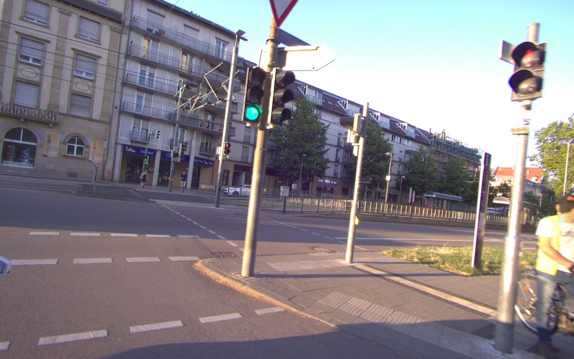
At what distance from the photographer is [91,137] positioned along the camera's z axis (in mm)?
28719

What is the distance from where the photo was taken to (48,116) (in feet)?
86.9

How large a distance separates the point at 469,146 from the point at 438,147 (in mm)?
13531

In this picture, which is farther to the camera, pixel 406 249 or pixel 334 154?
pixel 334 154

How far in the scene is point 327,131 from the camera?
51484 millimetres

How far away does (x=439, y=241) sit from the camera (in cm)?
1365

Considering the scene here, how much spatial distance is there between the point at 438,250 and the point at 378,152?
40749 millimetres

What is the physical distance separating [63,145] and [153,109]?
8.88 meters

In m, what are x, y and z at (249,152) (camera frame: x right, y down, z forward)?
(-5.65, -4.96, 43.21)

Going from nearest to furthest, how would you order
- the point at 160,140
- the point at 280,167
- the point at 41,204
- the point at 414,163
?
the point at 41,204 < the point at 160,140 < the point at 280,167 < the point at 414,163

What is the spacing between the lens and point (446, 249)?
11435 millimetres

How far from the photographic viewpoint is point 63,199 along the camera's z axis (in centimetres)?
1122

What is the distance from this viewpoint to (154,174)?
32.5 meters

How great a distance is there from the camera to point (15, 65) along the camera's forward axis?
83.3 feet

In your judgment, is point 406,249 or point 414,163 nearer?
point 406,249

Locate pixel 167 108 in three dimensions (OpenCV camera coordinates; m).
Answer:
(-13.43, -8.44, 32.70)

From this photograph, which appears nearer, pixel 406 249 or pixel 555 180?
pixel 406 249

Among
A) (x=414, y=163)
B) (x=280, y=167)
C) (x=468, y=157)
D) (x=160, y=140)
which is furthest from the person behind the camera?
(x=468, y=157)

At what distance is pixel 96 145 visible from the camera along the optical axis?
2893 centimetres

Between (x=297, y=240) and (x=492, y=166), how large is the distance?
18.3 ft

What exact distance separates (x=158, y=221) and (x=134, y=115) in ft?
83.9

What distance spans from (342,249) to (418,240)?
252 inches

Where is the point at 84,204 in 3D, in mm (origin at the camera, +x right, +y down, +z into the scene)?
(-7405, 582, 10736)
